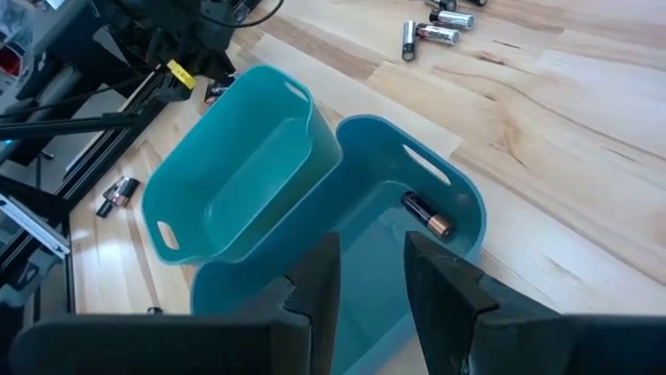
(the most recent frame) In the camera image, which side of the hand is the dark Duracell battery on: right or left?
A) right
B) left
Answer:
A) right
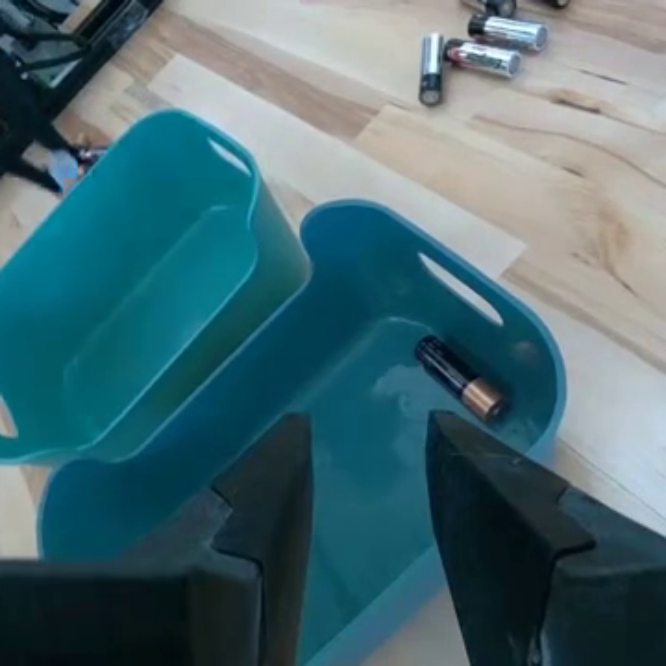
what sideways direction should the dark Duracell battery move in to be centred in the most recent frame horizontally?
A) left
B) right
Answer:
A) left
